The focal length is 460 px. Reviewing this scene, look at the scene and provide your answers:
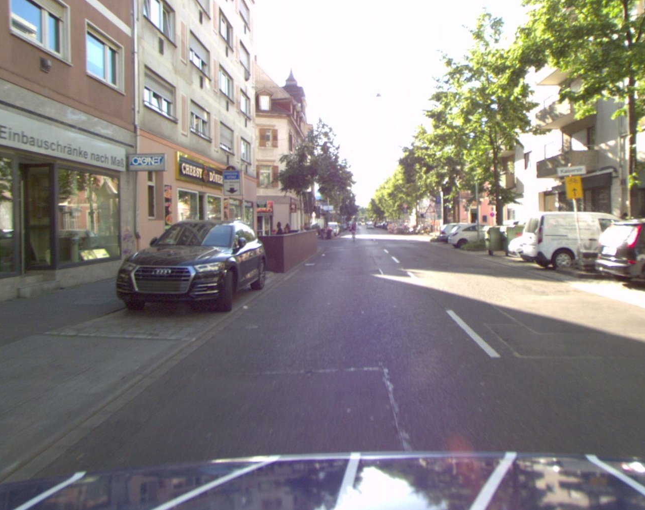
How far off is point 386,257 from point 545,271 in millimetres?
7677

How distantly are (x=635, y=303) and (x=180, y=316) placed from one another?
351 inches

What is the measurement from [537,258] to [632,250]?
14.3 ft

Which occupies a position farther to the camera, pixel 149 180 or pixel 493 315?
pixel 149 180

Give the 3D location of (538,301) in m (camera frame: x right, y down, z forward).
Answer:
(4.52, 0.96, 9.32)

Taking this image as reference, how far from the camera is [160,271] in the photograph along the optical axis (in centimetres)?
769

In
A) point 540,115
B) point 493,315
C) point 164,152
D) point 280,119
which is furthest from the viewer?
point 280,119

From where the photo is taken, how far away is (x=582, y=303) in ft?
29.8

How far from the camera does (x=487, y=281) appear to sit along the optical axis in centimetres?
1271

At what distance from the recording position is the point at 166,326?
7971 millimetres

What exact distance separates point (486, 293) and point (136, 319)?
7347 mm

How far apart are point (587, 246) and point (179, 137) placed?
14.6 meters

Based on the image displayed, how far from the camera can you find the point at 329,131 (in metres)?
49.9

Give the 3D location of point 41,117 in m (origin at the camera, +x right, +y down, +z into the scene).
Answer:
(-5.89, -2.93, 10.00)

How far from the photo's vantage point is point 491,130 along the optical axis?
2232cm

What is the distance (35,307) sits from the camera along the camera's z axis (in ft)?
30.9

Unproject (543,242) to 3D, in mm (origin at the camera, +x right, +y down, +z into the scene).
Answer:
(6779, -396, 13526)

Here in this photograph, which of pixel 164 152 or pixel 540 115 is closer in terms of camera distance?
pixel 164 152

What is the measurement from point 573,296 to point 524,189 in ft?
85.2

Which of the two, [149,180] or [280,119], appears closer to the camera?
[149,180]

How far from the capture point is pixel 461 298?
969 cm

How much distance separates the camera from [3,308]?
30.0ft

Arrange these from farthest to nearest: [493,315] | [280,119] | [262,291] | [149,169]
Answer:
[280,119] > [149,169] > [262,291] > [493,315]
